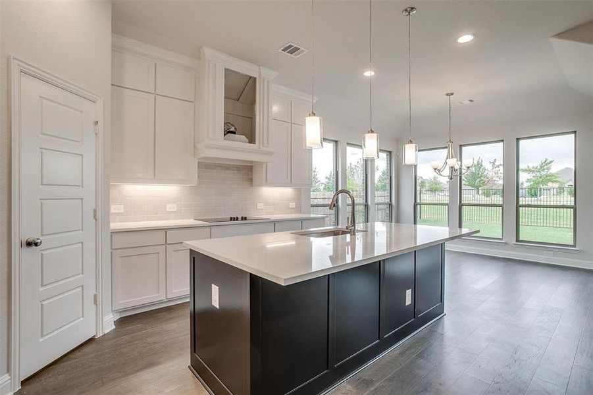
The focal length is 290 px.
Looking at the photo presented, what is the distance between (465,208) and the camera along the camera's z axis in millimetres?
6535

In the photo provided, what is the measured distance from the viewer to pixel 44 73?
2.10 meters

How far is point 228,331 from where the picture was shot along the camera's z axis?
1.71 metres

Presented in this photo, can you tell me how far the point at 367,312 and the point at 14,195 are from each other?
2.56 m

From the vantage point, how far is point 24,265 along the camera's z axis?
6.51ft

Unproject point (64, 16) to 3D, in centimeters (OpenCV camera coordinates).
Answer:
(-182, -142, 227)

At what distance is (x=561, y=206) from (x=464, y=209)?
162 cm

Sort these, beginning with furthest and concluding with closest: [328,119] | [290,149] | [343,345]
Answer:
[328,119], [290,149], [343,345]

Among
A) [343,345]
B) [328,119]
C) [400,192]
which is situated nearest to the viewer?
[343,345]

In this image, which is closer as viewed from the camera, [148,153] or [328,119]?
[148,153]

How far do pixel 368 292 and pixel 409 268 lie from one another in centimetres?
65

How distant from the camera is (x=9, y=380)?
1862 mm

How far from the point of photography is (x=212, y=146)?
11.6 feet

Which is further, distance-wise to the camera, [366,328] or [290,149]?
[290,149]

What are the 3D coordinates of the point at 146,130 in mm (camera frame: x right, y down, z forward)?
(-1711, -762, 3307)

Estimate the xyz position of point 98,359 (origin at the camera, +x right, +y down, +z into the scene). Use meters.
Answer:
(-1.53, 1.25, 2.24)

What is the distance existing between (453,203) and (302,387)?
20.1 feet

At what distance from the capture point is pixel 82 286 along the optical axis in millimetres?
2473

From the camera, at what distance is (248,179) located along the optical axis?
4.58 metres

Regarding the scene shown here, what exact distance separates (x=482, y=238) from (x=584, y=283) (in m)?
2.12

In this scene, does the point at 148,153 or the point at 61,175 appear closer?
the point at 61,175

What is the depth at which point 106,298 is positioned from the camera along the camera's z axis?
2.73 meters

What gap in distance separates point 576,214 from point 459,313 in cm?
387
